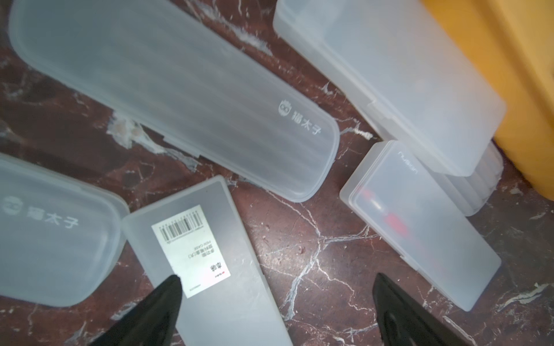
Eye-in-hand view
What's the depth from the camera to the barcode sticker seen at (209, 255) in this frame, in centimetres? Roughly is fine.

14 cm, roughly.

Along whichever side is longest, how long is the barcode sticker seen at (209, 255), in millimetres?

My estimate is 58 mm.

